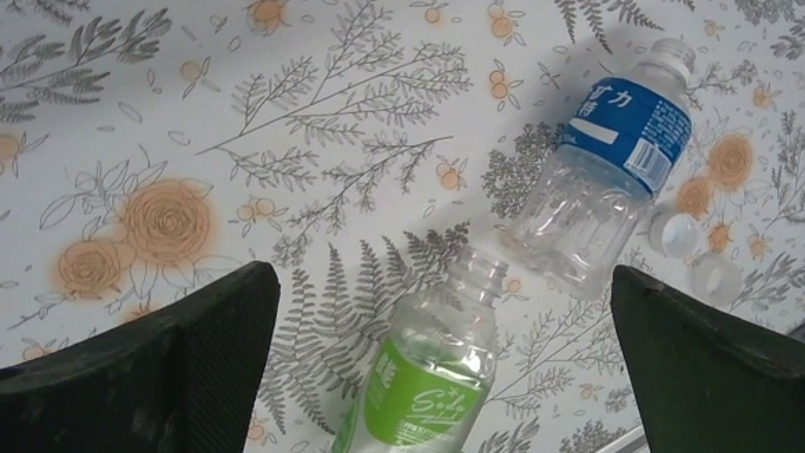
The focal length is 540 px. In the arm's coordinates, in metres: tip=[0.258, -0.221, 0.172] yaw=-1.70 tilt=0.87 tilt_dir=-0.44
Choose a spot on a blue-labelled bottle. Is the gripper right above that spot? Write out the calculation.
Blue-labelled bottle: pixel (609, 184)
Spot straight below the gripper: (346, 224)
Error right in the image ~ 0.130 m
Error up in the image ~ 0.022 m
Image right, in the arm's axes = (cos(yaw), sin(yaw)) = (cos(-1.70), sin(-1.70)) = (-0.129, -0.992)
Image up, in the arm's axes = (-sin(yaw), cos(yaw)) = (0.992, -0.129)
Move = error right * image right + error up * image up = 0.130 * (-0.129, -0.992) + 0.022 * (0.992, -0.129) = (0.005, -0.132) m
Goal = tip + move = (0.258, -0.221) + (0.005, -0.132) = (0.263, -0.353) m
Length of the move = sqrt(0.005**2 + (-0.132)**2) = 0.132 m
Lined up (within 0.02 m)? 0.132 >= 0.02, so no
